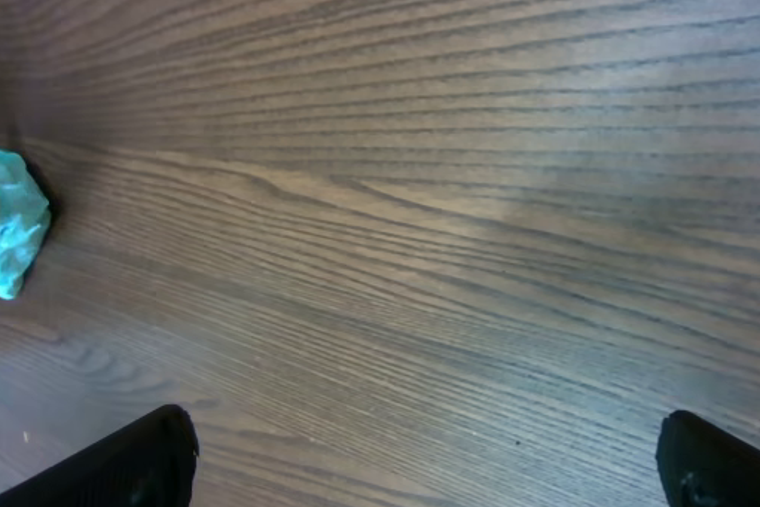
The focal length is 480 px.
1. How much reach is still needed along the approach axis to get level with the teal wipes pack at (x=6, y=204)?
About 24.9 centimeters
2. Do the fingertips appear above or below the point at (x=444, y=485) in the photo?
Above
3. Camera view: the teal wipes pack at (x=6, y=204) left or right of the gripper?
Left
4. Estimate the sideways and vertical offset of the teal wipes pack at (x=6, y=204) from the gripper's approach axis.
Left by 30.7 centimeters, down by 3.6 centimeters
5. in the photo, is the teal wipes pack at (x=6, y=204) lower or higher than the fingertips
Higher
